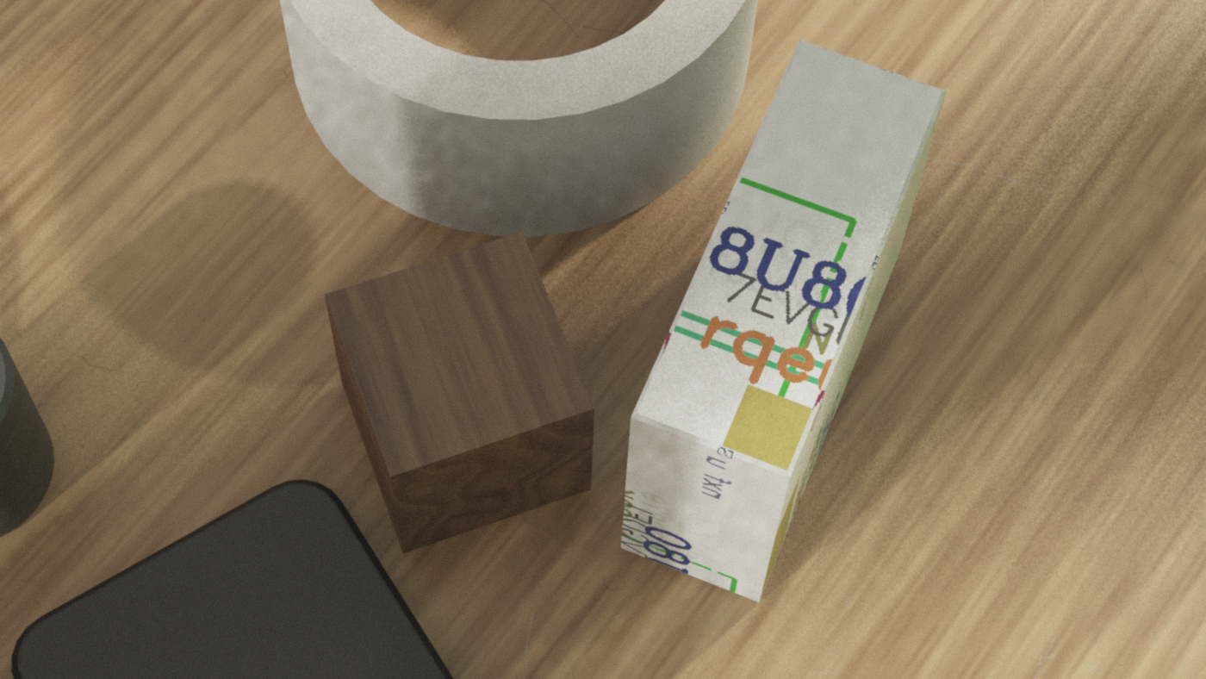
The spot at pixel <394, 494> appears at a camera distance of 16.9 inches.
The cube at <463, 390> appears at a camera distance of 16.9 inches.
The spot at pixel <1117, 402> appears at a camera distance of 18.7 inches.
